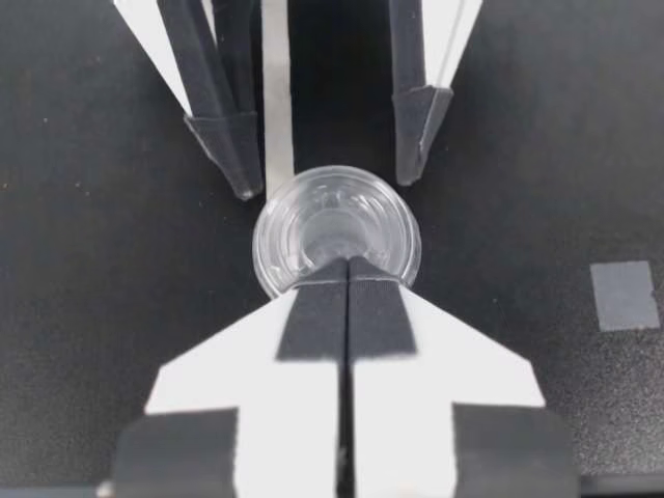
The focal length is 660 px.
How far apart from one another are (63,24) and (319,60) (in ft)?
0.298

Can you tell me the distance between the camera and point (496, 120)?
8.43 inches

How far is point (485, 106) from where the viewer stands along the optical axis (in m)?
0.216

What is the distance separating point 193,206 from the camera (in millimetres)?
210

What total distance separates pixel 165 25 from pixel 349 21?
8.0 centimetres

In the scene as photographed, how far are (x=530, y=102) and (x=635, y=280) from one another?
0.066 metres

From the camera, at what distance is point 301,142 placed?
0.702 feet

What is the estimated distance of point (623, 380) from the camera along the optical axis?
0.623 ft

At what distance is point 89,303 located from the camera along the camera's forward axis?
203 millimetres

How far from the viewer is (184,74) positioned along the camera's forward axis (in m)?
0.170

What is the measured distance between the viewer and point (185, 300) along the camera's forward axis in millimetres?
202

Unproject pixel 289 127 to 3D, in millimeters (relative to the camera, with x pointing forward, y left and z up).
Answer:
(216, 20, 39)

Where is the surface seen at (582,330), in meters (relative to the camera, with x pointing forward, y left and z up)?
(0.194, -0.067, -0.025)

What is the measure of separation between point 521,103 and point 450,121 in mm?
24
